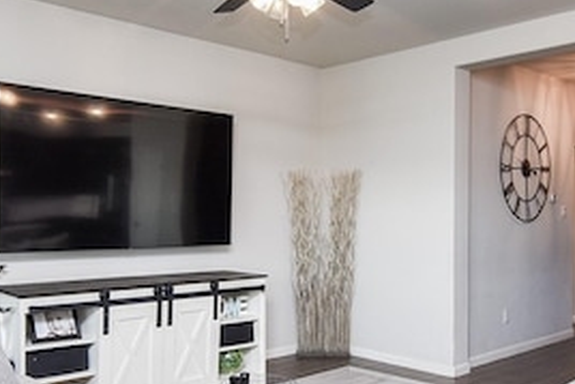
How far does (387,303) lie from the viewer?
5537 mm

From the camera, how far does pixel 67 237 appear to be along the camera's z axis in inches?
169

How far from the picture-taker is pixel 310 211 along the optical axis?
5867 mm

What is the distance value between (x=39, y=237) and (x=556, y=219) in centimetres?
492

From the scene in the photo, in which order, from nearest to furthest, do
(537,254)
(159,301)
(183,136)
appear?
1. (159,301)
2. (183,136)
3. (537,254)

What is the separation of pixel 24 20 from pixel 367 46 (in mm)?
2533

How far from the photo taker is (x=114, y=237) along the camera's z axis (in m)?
4.54

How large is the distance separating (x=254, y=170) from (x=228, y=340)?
5.11 ft

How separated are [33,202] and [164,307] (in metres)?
1.04

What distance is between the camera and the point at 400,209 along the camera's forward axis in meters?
5.51

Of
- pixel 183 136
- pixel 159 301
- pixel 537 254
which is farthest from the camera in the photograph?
pixel 537 254

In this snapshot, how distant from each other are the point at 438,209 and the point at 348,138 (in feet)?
3.65

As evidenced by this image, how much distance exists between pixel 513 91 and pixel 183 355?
12.3 feet

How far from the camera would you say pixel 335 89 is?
238 inches

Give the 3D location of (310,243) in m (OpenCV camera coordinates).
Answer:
(0.19, 0.46, 5.80)

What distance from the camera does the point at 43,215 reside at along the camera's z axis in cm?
420

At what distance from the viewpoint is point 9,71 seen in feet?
14.0

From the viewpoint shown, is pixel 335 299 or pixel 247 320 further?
pixel 335 299

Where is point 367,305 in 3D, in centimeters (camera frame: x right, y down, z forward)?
(68, 98, 568)

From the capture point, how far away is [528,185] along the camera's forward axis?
6274 mm

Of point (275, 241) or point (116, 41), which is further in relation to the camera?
point (275, 241)

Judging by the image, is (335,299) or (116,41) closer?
(116,41)

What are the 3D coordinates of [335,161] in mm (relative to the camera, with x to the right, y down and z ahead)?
(423, -252, 6007)
